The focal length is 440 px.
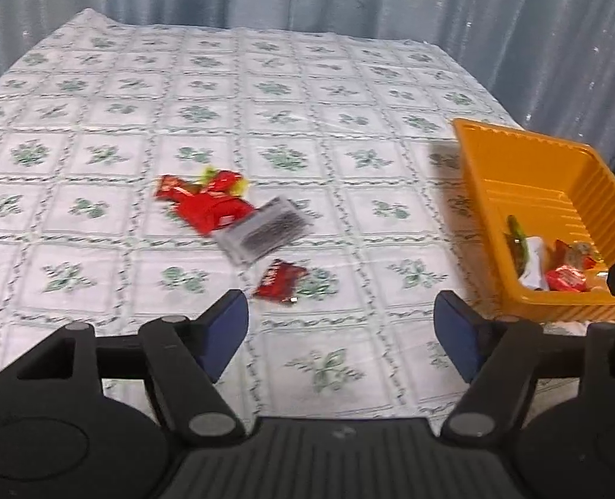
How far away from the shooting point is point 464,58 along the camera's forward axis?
0.991 meters

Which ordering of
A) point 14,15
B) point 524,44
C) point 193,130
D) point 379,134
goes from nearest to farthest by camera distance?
1. point 193,130
2. point 379,134
3. point 14,15
4. point 524,44

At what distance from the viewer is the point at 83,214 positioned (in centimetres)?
38.6

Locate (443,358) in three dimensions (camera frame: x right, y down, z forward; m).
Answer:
(0.104, 0.088, 0.329)

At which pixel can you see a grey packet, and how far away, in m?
(265, 234), 0.378 m

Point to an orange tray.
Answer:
(479,154)

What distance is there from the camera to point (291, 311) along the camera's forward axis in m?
0.349

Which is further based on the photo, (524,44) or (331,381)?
(524,44)

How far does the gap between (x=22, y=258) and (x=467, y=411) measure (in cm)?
38.8

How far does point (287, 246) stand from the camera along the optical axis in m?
0.400

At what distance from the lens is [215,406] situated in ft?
0.233

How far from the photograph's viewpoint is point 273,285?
349 millimetres

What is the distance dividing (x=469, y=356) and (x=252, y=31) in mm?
818

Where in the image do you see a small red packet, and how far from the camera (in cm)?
[281,280], 35.3 cm

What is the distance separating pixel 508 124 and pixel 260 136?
384 mm

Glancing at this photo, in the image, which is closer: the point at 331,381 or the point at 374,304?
the point at 331,381

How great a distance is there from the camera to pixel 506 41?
3.114 feet

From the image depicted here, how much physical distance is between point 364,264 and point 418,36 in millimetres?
696

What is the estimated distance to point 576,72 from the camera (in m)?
1.063

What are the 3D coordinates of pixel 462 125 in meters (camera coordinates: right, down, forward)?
(0.177, -0.139, 0.471)
